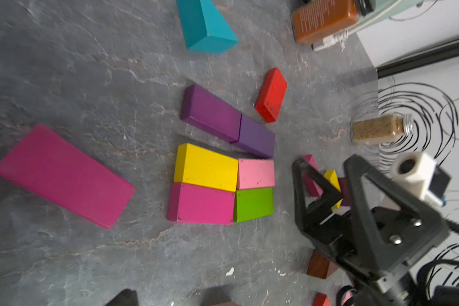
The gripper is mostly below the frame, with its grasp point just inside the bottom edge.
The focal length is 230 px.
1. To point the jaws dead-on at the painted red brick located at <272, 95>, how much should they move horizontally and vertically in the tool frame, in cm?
Right: 3.4 centimeters / up: 3.6 centimeters.
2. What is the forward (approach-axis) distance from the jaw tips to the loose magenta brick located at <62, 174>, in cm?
4.8 centimeters.
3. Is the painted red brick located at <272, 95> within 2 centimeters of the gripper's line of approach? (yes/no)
No.
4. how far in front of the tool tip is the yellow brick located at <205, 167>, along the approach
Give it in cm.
11.4 centimeters.
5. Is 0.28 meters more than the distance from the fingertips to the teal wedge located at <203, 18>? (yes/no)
Yes.
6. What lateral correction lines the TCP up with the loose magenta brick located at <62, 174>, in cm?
Left: 9.8 centimeters.
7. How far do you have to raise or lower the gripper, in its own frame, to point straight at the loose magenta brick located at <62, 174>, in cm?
Up: 2.9 centimeters.
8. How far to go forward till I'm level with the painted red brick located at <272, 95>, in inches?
8.8 inches.
